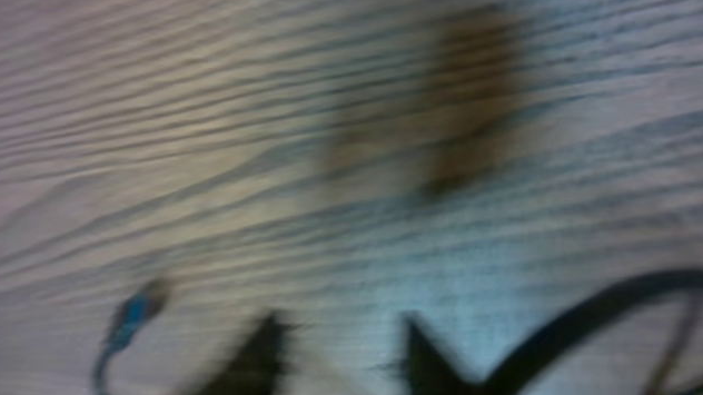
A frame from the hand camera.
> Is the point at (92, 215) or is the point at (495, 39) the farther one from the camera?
The point at (92, 215).
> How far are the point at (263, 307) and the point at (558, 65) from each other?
About 0.135 meters.
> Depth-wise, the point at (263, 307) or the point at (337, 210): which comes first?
The point at (337, 210).
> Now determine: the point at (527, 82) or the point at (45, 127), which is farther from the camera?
The point at (45, 127).
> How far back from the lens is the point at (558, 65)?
About 0.093 meters.
